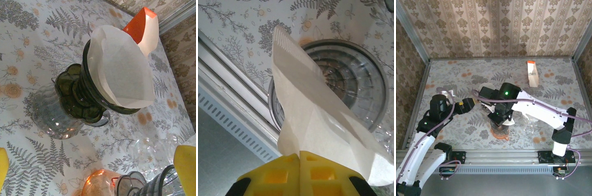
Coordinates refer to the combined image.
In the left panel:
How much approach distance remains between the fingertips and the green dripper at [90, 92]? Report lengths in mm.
approximately 104 millimeters
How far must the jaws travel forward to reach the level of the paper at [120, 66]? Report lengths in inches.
approximately 6.4 inches
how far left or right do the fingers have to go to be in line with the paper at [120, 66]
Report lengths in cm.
right: 4.5 centimeters
